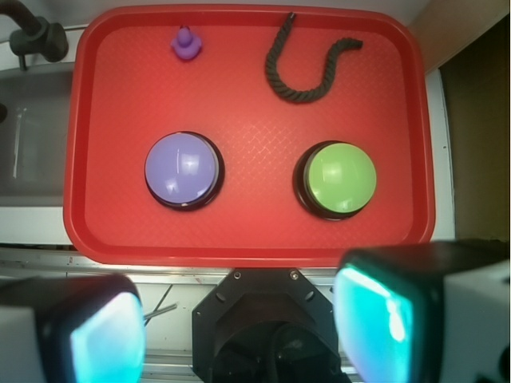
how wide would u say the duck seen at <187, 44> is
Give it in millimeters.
Around 28 mm
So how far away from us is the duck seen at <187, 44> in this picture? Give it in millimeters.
Around 286 mm
